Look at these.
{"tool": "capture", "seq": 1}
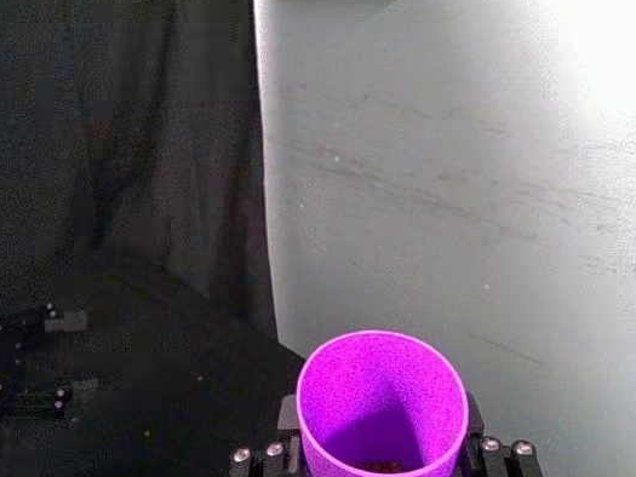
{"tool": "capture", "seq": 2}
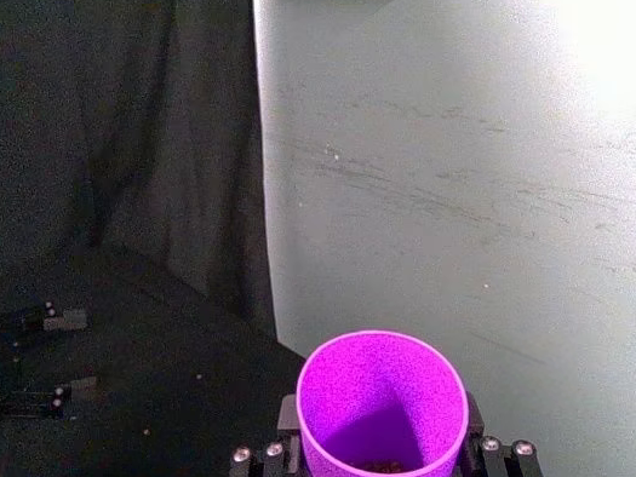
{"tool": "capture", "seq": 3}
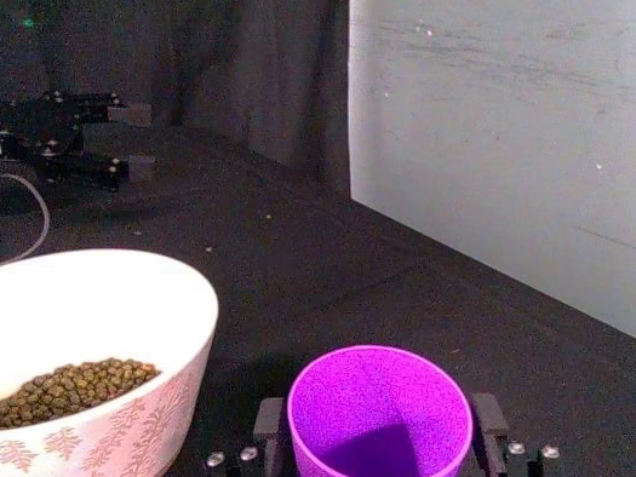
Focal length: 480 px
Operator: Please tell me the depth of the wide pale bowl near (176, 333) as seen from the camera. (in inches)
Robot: Approximately 10.3 inches
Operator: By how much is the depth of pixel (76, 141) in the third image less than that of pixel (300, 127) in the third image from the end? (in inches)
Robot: 21.5 inches
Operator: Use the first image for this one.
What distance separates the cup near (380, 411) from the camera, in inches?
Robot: Approximately 6.3 inches
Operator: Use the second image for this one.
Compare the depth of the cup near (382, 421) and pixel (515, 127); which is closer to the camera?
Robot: The cup near (382, 421)
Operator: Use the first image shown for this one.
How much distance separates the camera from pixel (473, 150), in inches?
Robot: Approximately 26.9 inches
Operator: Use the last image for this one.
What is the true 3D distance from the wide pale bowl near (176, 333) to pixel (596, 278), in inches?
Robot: Approximately 23.7 inches
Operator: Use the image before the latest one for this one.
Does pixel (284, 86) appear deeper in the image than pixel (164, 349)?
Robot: Yes
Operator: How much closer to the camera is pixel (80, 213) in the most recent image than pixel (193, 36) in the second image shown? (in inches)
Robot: 14.1 inches
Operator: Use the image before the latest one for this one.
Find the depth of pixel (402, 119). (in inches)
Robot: Approximately 29.5 inches
